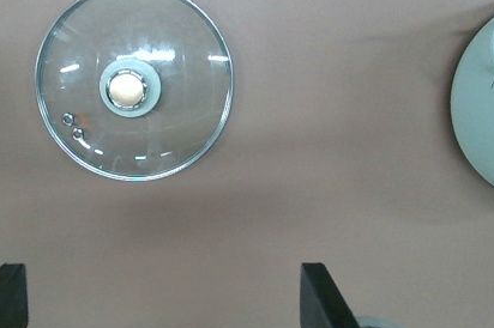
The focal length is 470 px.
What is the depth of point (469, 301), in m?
0.594
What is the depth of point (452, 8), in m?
0.551
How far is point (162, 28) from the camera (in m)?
0.557
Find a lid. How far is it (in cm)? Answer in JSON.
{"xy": [167, 129], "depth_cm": 57.2}
